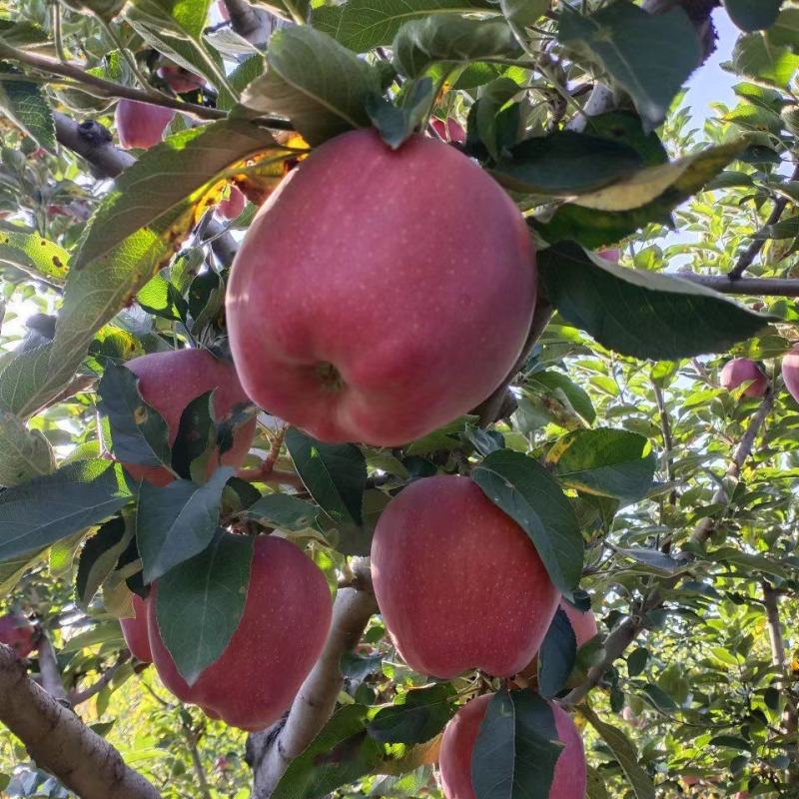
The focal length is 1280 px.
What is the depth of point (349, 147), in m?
0.357
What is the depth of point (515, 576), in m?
0.443
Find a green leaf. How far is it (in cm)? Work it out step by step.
Location: (642, 308)
Edge pixels: (540, 276), (748, 338)
Size in the image = sqrt((748 - 540)^2 + (338 - 276)^2) = 217 px
Physical size ≈ 6.1 cm
Depth = focal length * physical size / size in the image = 1280 * 6.1 / 217 = 36.0 cm
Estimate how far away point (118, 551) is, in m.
0.448
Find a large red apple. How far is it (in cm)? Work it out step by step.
Location: (380, 292)
Edge pixels: (272, 411), (487, 175)
Size in the image = sqrt((487 - 272)^2 + (411 - 175)^2) = 319 px
Physical size ≈ 8.7 cm
Depth = focal length * physical size / size in the image = 1280 * 8.7 / 319 = 34.9 cm
